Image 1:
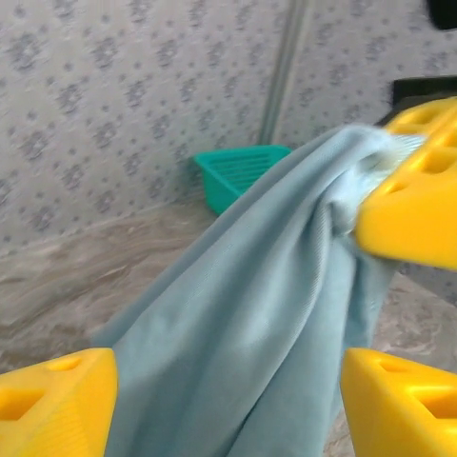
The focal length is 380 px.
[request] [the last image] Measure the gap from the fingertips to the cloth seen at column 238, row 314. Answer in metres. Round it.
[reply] 0.02
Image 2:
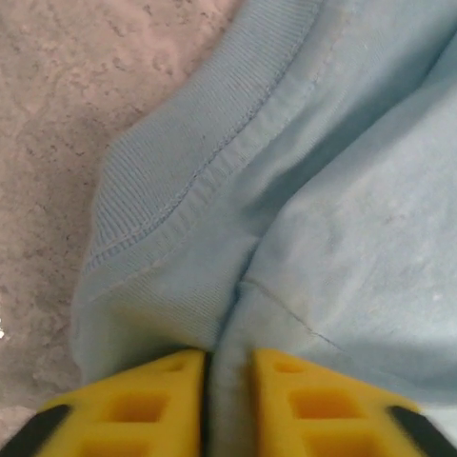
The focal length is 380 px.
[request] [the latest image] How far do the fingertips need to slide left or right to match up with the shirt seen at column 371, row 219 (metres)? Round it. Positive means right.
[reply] +0.04
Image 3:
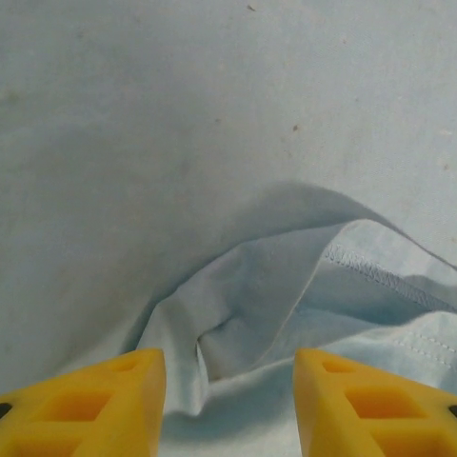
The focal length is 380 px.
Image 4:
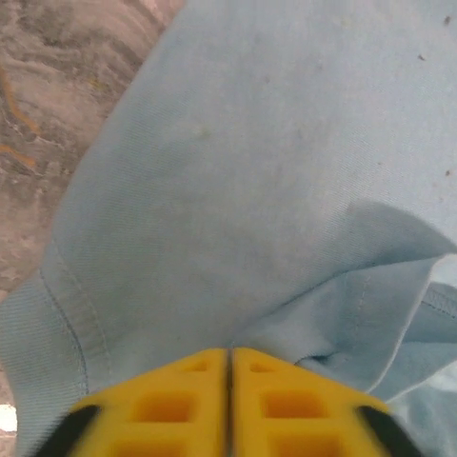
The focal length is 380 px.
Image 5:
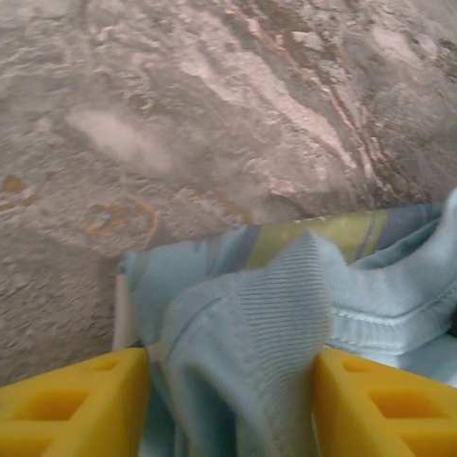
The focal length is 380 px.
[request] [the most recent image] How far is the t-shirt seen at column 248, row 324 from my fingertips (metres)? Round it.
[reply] 0.02
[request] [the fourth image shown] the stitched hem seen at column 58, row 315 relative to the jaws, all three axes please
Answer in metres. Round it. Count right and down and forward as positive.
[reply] (-0.05, -0.01, +0.01)
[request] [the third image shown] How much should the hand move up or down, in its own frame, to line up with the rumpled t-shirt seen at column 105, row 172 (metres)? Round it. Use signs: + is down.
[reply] -0.04
